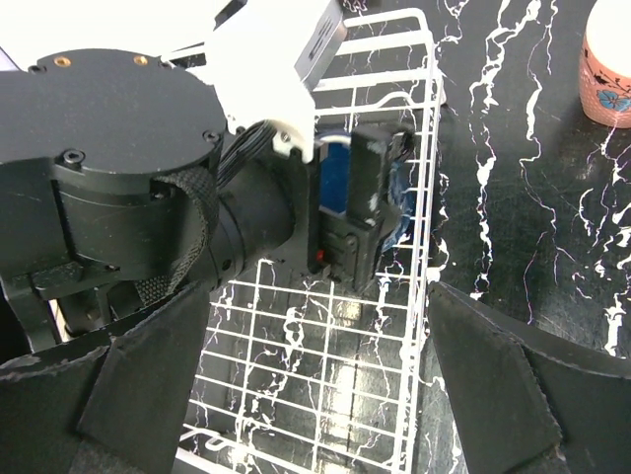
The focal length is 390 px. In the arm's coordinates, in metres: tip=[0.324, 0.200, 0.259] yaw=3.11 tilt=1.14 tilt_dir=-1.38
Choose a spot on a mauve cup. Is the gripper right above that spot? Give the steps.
Mauve cup: pixel (605, 54)
Going straight down, the gripper lands at: (432, 311)
Error right in the picture: about 0.138 m
Error up in the picture: about 0.154 m
Picture right, in the arm's axes = (cos(yaw), sin(yaw)) = (cos(3.11), sin(3.11)) = (-1.000, 0.032)
Picture up, in the arm's axes = (-sin(yaw), cos(yaw)) = (-0.032, -1.000)
Move = error right * picture right + error up * picture up = 0.138 * (-1.000, 0.032) + 0.154 * (-0.032, -1.000) = (-0.143, -0.150) m
Target = tip + move = (0.324, 0.200) + (-0.143, -0.150) = (0.181, 0.050) m
Length of the move = sqrt((-0.143)^2 + (-0.150)^2) = 0.207 m
Lined up (within 0.02 m)? 0.207 >= 0.02, so no
